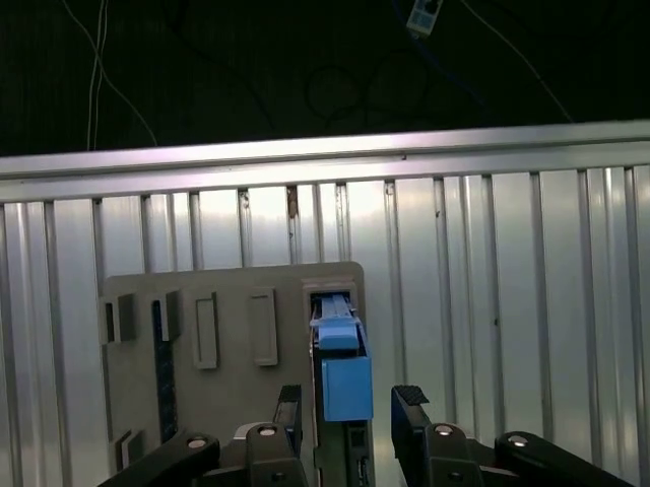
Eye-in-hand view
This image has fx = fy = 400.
Question: Which is closer to the camera if you compare pixel (369,447) and pixel (461,312)?
Answer: Pixel (369,447)

Question: I want to know how far pixel (640,141) is from the camera.
Answer: About 32.9 centimeters

Question: Along the viewing direction, how far away is pixel (183,159)?
Answer: About 32.5 centimeters

Question: How far back from the lens is pixel (130,437)?
Answer: About 30.7 centimeters

Question: Between pixel (369,447) and pixel (130,437), how far is it?
Answer: About 22.2 centimeters

Question: How far off is pixel (201,288) from whoever took this picture?
Answer: About 31.7 centimeters

Question: Estimate how far pixel (61,255) lies from pixel (640,141) in the physical scene.
Answer: About 48.5 centimeters

